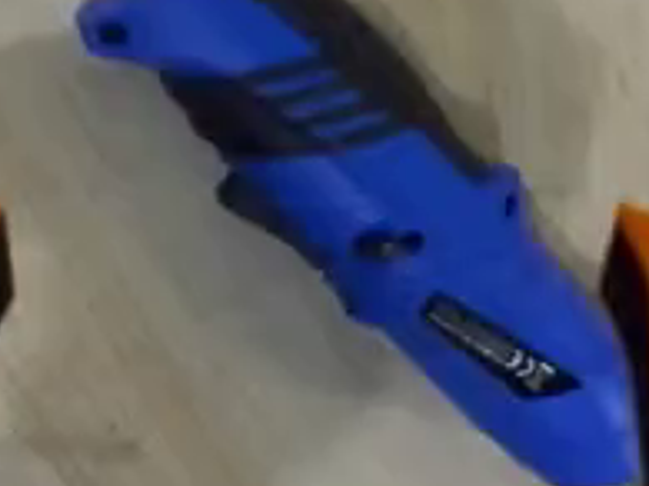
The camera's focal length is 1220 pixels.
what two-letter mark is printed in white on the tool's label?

ce

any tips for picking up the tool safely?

hold it firmly around the body and try not to squeeze the trigger-like part on its side.

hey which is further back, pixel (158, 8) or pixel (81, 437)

Pixel (81, 437)

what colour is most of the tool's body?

it's mostly a bright blue.

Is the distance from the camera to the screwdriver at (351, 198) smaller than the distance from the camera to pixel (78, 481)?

Yep

